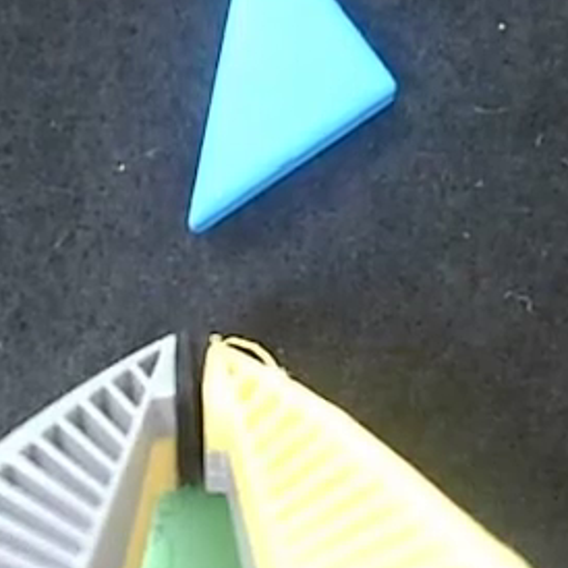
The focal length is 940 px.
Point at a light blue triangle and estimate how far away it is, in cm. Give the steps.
Location: (280, 71)
Endpoints: (216, 63), (395, 98)
Apparent size = √((395 - 216)² + (98 - 63)²) = 182 px
Real size ≈ 2.4 cm
Distance = focal length · real size / apparent size = 940 · 2.4 / 182 = 12.4 cm
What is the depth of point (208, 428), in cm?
11.9
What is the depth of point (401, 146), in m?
0.133
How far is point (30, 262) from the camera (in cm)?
13.6
